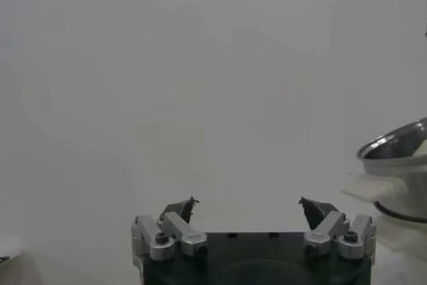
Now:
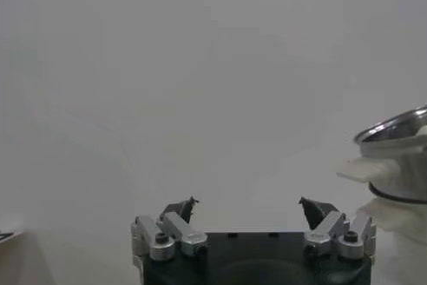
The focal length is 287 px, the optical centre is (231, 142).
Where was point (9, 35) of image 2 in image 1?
[5, 54]
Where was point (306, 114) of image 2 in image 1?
[306, 126]
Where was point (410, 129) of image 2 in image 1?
[413, 141]
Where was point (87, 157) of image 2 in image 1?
[84, 176]
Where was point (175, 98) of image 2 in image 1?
[174, 114]
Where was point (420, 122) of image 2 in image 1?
[423, 135]
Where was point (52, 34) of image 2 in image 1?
[48, 52]
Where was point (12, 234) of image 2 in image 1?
[8, 257]
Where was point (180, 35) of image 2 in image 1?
[177, 50]
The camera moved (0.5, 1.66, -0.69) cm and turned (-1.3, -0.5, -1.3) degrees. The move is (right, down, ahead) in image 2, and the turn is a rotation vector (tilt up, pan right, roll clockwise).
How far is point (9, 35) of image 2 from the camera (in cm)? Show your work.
In image 1: (5, 54)
Lens distortion: small
Corrected for the turn = (5, 54) rotated by (1.3, 0.5, 1.3) degrees = (9, 42)
Shift in y = 42 - 35 = 7 px, too small to triangulate
Depth ≈ 50.1 cm
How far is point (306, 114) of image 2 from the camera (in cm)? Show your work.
In image 1: (306, 126)
Lens distortion: small
Corrected for the turn = (306, 126) rotated by (1.3, 0.5, 1.3) degrees = (309, 121)
Shift in y = 121 - 114 = 7 px, too small to triangulate
Depth ≈ 60.3 cm
